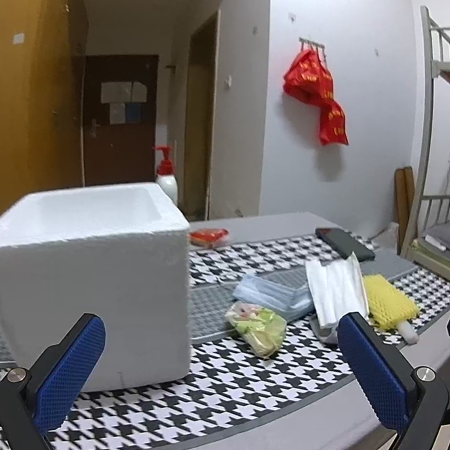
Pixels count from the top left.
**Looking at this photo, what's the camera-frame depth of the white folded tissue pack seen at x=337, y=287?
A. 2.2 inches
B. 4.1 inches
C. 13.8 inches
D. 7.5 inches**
C.

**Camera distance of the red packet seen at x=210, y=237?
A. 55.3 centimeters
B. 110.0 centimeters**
A.

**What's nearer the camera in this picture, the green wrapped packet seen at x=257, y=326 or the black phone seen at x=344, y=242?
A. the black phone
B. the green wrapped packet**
B.

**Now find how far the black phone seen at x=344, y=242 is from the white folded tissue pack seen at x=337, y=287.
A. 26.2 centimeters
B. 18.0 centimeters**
A.

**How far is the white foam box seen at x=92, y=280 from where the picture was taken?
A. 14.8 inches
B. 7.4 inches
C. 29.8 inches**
B.

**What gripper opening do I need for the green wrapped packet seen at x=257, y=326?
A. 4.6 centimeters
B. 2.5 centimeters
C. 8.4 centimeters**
A.

